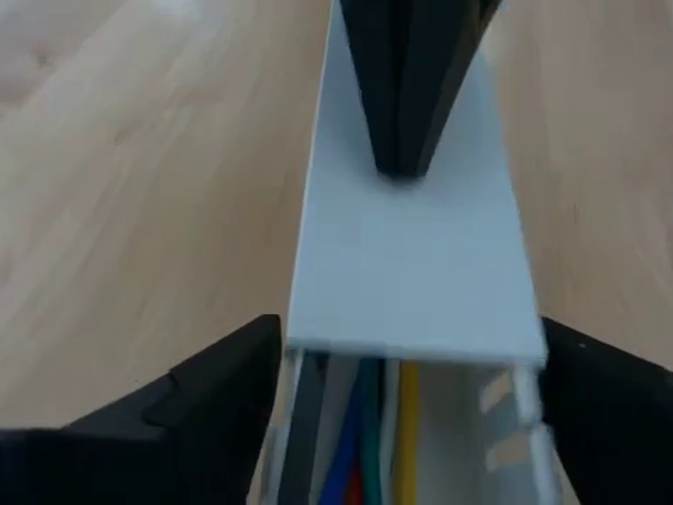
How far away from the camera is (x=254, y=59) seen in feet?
0.690

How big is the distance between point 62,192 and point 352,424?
126 millimetres

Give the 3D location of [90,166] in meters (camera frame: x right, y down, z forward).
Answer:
(-0.087, -0.031, 0.167)

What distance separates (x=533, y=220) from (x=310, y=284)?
4.50 inches

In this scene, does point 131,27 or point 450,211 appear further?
point 131,27

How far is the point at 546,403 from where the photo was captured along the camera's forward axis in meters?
0.092

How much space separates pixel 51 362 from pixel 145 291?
3.0 cm

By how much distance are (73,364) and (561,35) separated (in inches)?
10.66

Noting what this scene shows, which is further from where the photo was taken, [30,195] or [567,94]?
[567,94]

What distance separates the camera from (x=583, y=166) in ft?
0.597

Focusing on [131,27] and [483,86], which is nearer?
[483,86]

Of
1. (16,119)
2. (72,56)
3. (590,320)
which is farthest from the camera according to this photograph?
(72,56)

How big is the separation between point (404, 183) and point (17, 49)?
0.652ft

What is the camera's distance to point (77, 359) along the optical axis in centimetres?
12.6

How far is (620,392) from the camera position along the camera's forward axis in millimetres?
69

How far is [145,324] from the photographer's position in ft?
0.436

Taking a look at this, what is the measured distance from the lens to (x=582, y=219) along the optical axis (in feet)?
0.540

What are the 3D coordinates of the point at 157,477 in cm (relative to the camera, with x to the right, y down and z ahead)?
(-2.1, 2.7, 5.5)

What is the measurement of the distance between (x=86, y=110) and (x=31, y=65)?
40mm

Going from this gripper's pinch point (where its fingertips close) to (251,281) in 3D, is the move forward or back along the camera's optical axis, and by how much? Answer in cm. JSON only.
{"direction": "forward", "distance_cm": 3.4}

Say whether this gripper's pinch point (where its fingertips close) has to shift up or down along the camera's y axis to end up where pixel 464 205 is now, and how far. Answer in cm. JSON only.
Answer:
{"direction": "up", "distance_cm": 3.0}

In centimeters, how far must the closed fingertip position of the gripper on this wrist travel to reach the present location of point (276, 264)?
5.5

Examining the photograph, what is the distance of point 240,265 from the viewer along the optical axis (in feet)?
0.479

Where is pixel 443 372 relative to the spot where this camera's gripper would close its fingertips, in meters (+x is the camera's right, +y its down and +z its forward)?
(0.013, 0.014, 0.017)

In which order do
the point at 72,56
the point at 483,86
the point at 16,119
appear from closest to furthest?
the point at 483,86, the point at 16,119, the point at 72,56

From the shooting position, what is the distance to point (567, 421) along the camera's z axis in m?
0.084

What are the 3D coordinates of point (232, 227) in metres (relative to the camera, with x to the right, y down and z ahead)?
(-0.035, -0.008, 0.154)
